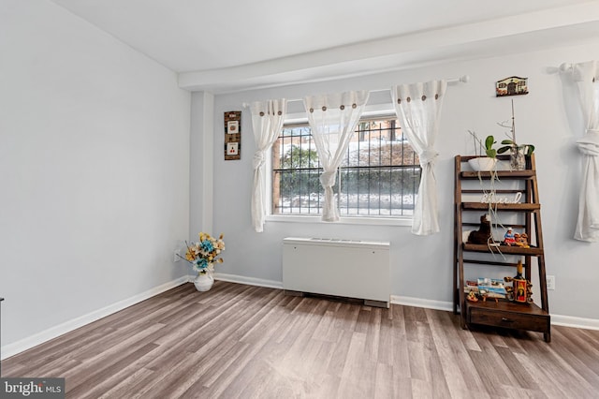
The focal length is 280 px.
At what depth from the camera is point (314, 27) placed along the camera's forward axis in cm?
252

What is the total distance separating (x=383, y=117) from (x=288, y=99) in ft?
3.79

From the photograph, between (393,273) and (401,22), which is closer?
(401,22)

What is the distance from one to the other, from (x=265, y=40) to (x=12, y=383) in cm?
318

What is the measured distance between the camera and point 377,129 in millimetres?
3248

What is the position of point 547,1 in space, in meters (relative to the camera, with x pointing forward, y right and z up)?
(2.13, 1.90, 1.51)

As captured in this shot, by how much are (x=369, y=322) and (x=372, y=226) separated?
101 cm

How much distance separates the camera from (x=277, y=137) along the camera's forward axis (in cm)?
345

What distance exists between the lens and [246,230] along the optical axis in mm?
3656

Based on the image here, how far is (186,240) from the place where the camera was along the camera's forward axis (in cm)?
373

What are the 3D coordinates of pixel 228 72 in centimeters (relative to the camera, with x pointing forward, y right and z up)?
(334, -85, 152)

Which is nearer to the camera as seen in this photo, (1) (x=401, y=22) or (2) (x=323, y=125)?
(1) (x=401, y=22)

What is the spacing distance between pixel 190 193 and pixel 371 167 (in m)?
2.38

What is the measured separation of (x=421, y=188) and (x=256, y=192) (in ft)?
6.14

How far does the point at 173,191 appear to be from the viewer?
3.51m

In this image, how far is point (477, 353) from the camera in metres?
2.05

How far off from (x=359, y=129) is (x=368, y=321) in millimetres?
2096

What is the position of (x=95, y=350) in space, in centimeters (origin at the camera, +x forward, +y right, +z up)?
(206, -150, -112)

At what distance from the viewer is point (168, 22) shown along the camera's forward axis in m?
2.47

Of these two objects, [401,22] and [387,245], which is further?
[387,245]

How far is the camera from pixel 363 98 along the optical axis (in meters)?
3.04
